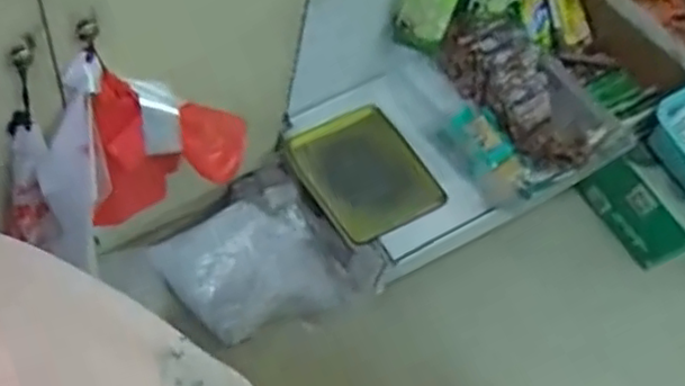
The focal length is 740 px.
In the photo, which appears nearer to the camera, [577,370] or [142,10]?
[142,10]

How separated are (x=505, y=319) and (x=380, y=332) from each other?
9.55 inches

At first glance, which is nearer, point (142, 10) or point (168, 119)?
point (142, 10)

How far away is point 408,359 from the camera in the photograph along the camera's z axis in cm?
152.6

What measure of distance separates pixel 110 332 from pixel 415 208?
118.3cm

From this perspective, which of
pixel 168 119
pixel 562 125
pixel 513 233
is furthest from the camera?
pixel 513 233

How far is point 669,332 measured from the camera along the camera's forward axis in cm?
157.4

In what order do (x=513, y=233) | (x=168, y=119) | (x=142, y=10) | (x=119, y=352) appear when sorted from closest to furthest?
(x=119, y=352)
(x=142, y=10)
(x=168, y=119)
(x=513, y=233)

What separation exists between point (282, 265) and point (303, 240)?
65 mm

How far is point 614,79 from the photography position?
154.3 centimetres

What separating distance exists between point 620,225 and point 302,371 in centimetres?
67.7

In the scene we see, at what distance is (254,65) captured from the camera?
111.6 centimetres

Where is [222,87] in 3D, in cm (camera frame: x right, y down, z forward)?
(-18.4, -15.9, 111.9)

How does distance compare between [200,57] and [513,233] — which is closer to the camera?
[200,57]

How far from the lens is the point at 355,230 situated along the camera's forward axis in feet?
4.578

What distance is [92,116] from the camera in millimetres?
959

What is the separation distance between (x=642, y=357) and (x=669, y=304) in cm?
11.9

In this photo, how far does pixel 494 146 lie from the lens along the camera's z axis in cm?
143.5

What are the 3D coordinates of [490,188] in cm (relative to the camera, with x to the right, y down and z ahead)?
(25.4, -0.5, 140.2)

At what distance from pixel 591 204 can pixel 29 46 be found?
45.69 inches

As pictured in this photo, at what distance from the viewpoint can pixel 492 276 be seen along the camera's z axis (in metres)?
1.554

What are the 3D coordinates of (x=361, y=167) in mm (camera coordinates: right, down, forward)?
(29, -46, 1409)

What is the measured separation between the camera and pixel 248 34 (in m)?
1.036
